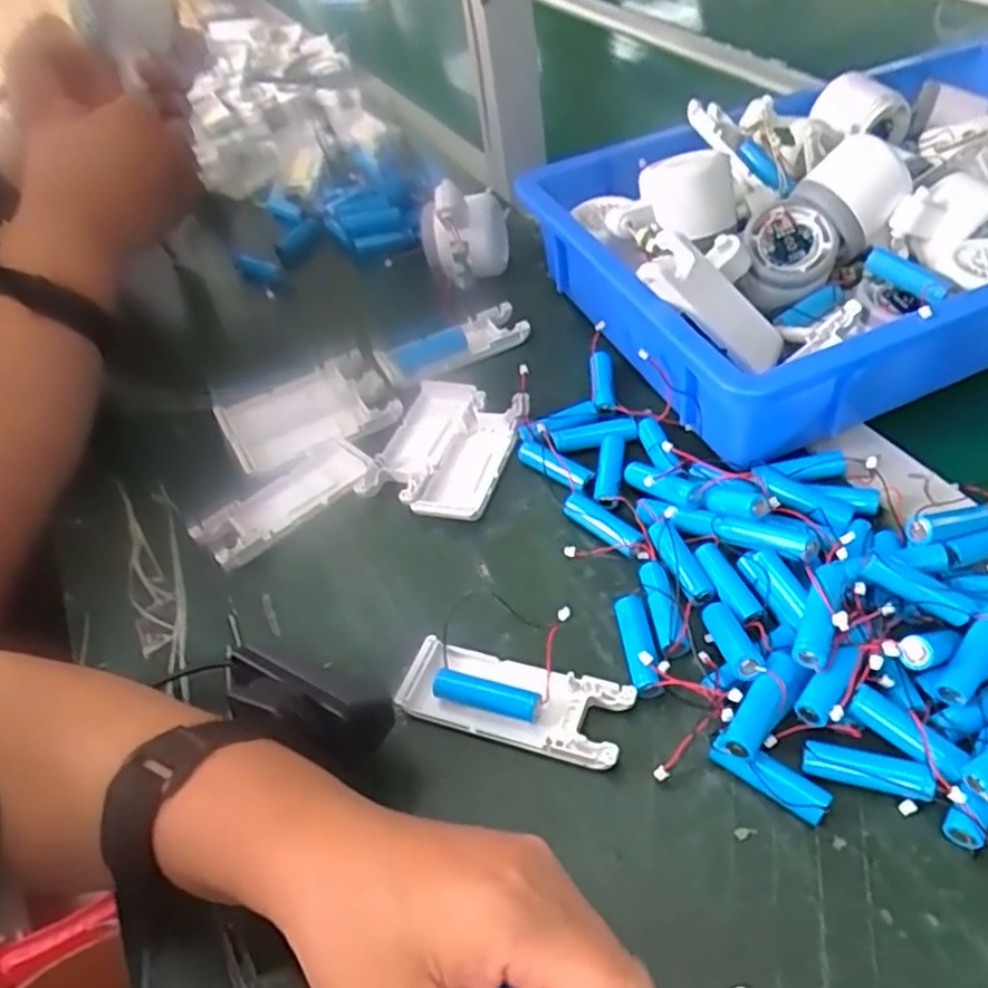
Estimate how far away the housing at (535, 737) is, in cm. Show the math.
Edge pixels: (395, 693), (620, 750)
True span ≈ 10.7 cm
Span in the image = √((620 - 395)² + (750 - 693)²) = 232 px
Focal length ≈ 760 px
Depth = focal length × true span / span in the image = 760 × 10.7 / 232 = 35.1 cm
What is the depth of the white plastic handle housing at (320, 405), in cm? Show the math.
Edge pixels: (225, 440), (384, 378)
True span ≈ 11.3 cm
Span in the image = √((384 - 225)² + (440 - 378)²) = 171 px
Depth = focal length × true span / span in the image = 760 × 11.3 / 171 = 50.2 cm
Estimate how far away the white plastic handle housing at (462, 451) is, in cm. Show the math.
Edge pixels: (474, 386), (416, 514)
True span ≈ 8.7 cm
Span in the image = √((474 - 416)² + (514 - 386)²) = 141 px
Depth = focal length × true span / span in the image = 760 × 8.7 / 141 = 46.9 cm
